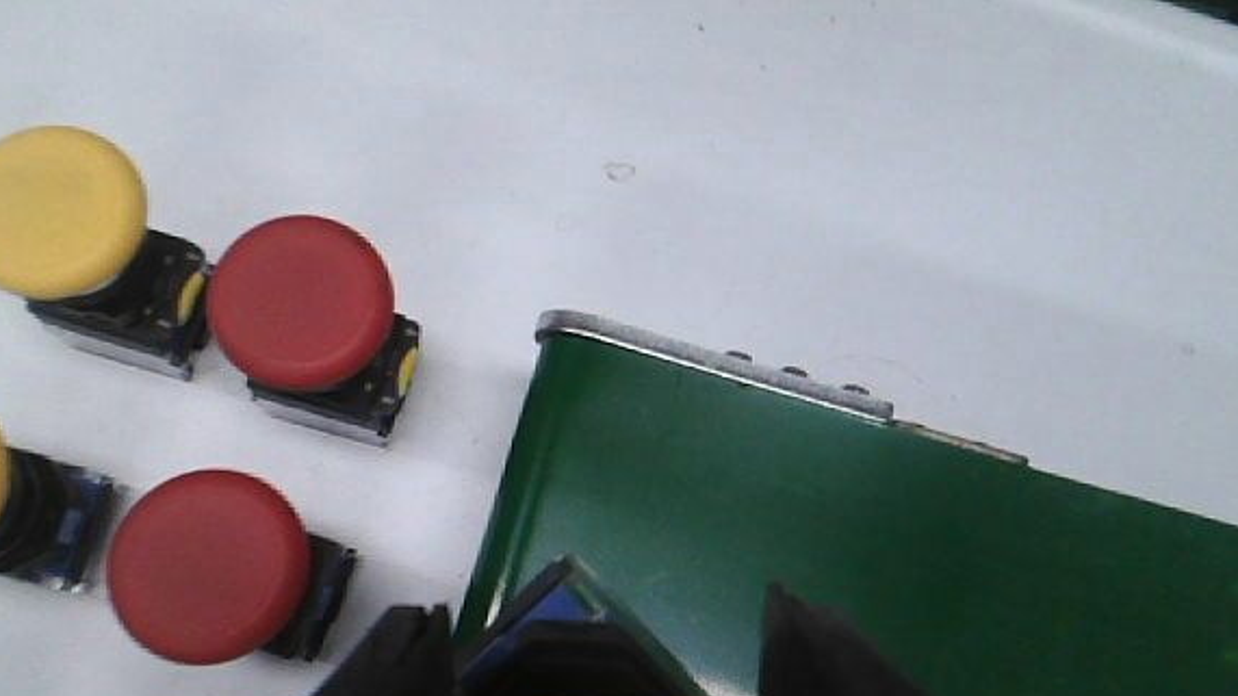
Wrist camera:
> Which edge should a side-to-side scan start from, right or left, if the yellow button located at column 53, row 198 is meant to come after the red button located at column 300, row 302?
Right.
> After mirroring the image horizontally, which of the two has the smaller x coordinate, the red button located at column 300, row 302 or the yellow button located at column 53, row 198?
The red button.
